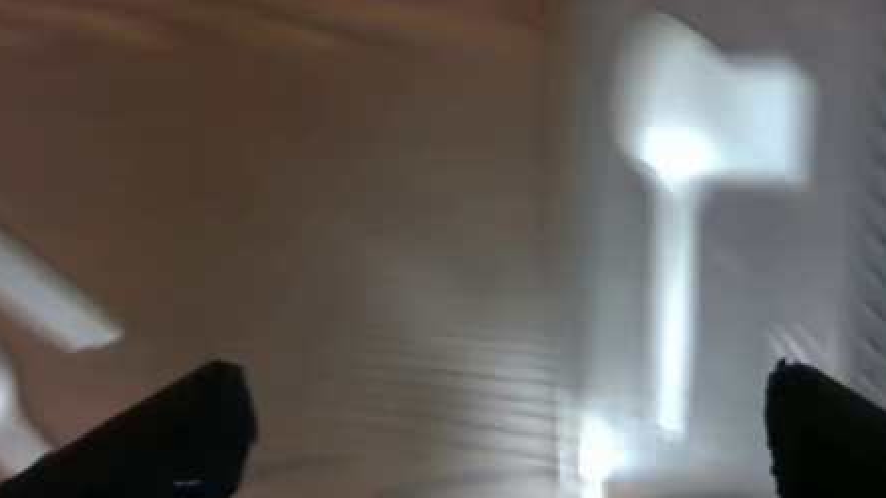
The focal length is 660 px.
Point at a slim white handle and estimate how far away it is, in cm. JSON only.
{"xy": [671, 311], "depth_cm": 27.6}
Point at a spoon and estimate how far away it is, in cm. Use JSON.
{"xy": [711, 113], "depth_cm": 26.4}
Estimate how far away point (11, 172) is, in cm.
28.9
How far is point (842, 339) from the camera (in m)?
0.272
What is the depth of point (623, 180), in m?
0.270
